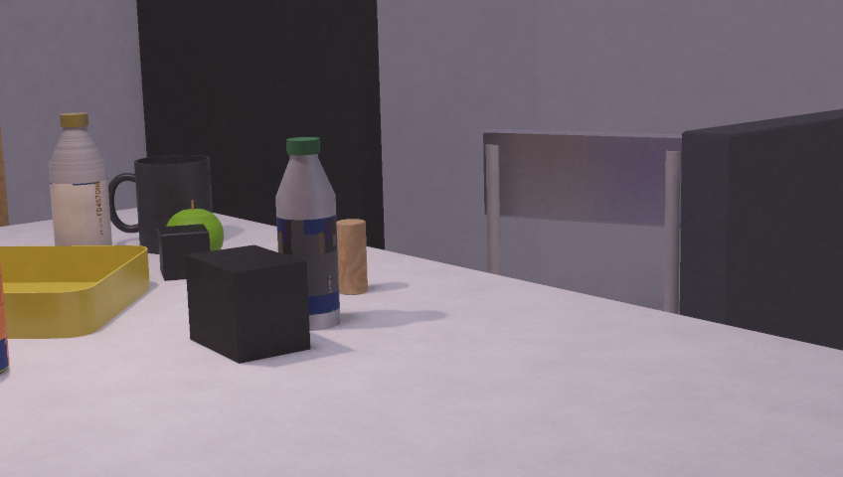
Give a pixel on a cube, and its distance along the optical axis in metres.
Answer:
(180, 245), 1.397 metres

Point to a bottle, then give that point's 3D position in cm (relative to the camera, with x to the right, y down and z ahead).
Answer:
(310, 229), at (-10.0, -0.8, 116.2)

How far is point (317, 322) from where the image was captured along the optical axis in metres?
1.179

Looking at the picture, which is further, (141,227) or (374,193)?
(374,193)

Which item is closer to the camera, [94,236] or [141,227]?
[94,236]

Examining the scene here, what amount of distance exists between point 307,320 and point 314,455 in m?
0.261

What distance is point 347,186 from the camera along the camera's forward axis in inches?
96.82

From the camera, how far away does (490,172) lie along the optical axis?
8.725 feet

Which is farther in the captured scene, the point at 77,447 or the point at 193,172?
the point at 193,172

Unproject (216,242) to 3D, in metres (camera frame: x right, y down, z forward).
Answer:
(-0.233, 0.005, 1.470)

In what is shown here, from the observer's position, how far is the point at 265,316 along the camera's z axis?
3.570 ft

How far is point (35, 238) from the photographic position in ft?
5.485

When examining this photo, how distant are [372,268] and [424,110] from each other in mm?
3473

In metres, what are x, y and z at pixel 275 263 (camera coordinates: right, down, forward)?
(-0.123, 0.021, 1.096)

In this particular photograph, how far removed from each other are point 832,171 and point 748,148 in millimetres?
261

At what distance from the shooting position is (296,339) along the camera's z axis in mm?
1108

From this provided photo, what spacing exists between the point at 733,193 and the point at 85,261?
1.161 m

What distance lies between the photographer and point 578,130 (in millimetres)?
4606

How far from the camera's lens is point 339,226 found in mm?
1303
